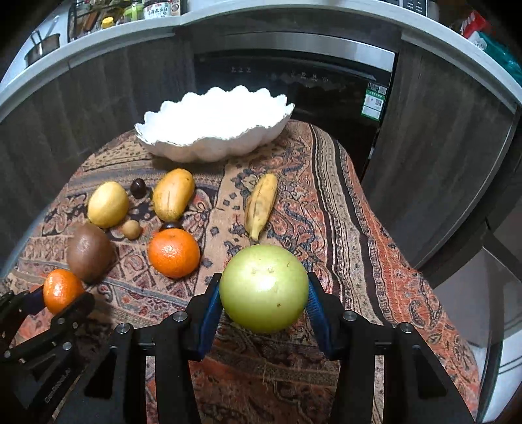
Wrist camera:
### For a two-finger grasp, how wide is the small banana at [260, 204]? Give it in cm. Return JSON.
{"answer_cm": 2.6}

### Find the distance between the dark small fruit at [167, 224] and the small banana at [260, 204]. Give it in cm. Return JSON.
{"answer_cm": 9.8}

### For this photo, is the white wavy-edged bowl at [218, 124] or the patterned red-brown cloth at [278, 377] closer to the camera? Return JSON.
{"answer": "patterned red-brown cloth"}

